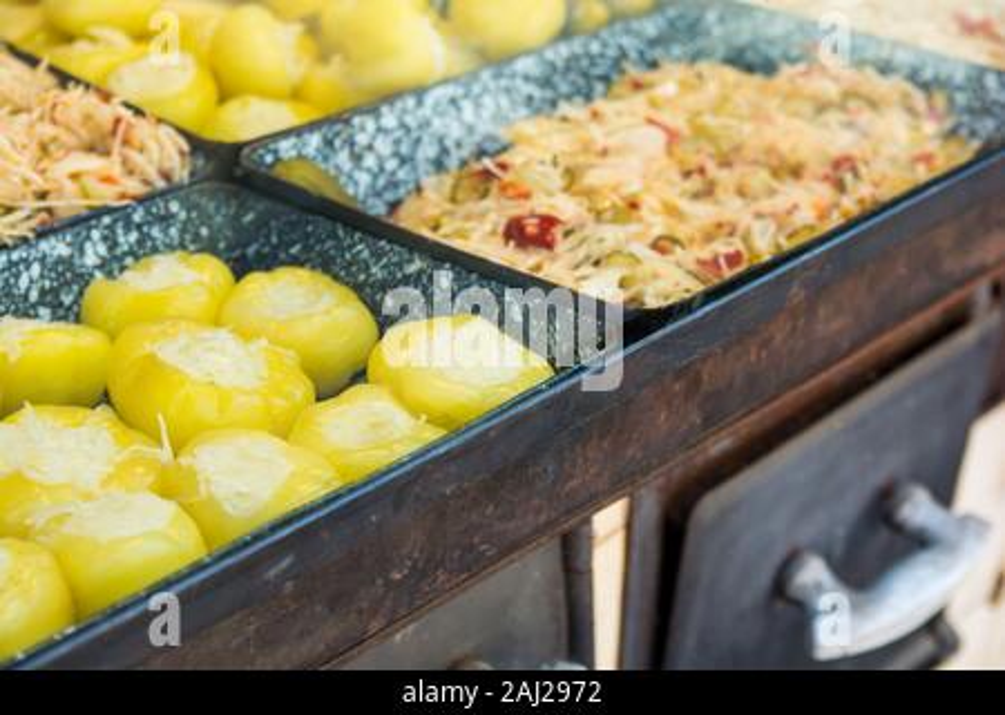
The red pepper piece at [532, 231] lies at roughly 88.7 cm from the camera.
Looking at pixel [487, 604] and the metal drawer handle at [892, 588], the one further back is the metal drawer handle at [892, 588].
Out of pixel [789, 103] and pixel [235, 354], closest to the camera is pixel [235, 354].
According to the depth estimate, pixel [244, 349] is 73.3 cm from the camera.
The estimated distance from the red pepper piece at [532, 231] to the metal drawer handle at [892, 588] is 22.2 cm.
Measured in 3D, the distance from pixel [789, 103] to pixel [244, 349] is 42.5 cm.
